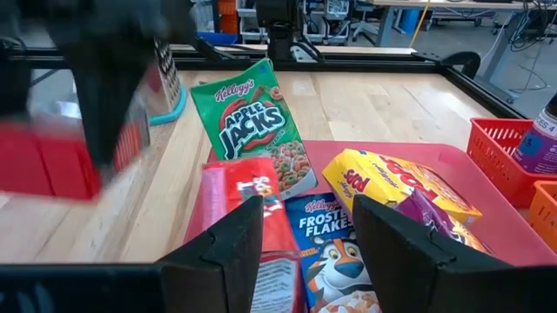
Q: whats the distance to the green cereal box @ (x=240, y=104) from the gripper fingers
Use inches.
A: 5.9 in
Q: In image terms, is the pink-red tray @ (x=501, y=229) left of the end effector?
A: no
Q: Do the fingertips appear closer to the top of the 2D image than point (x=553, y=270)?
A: yes
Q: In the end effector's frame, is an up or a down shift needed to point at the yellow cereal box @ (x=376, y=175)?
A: down
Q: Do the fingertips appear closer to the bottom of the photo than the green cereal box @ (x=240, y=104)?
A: yes
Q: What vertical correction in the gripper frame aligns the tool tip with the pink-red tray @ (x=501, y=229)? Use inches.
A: down by 3.0 in
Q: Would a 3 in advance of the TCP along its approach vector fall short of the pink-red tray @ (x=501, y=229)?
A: yes
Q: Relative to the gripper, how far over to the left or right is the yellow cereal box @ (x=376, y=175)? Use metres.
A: right by 0.064 m
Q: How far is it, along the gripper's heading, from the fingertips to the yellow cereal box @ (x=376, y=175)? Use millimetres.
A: 104 mm
